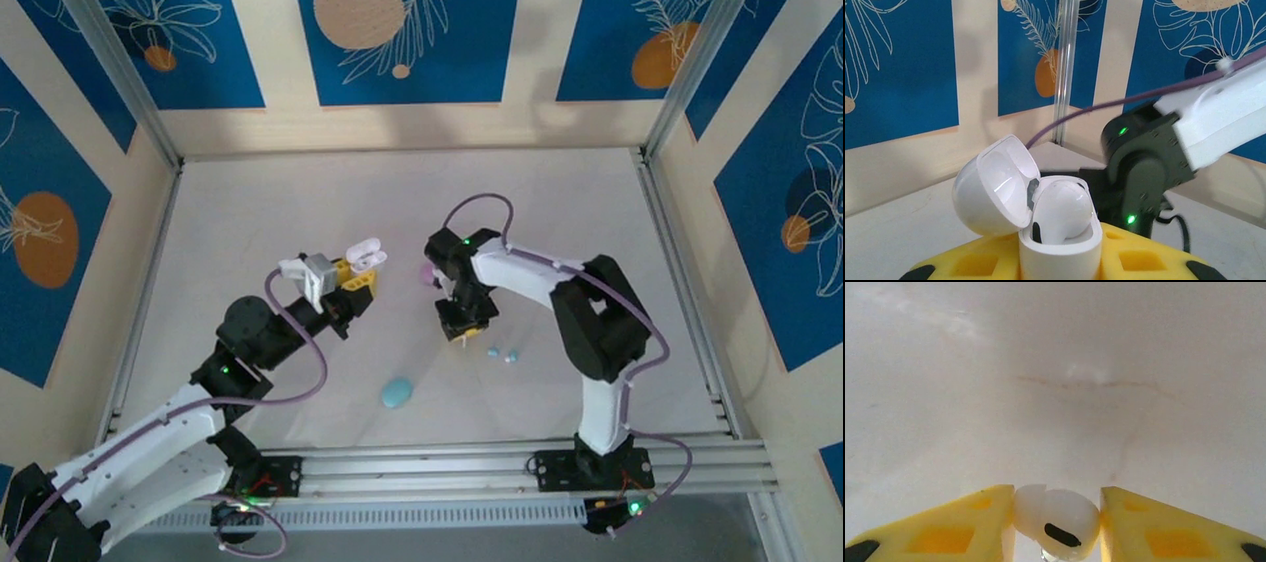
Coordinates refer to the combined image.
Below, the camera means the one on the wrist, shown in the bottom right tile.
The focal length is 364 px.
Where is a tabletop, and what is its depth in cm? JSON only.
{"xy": [1055, 290], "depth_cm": 8.3}
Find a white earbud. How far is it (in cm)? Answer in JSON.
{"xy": [1053, 517], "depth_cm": 8.0}
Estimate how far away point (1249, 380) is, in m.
0.089
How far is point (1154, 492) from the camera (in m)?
0.114
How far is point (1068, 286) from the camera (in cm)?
8.2
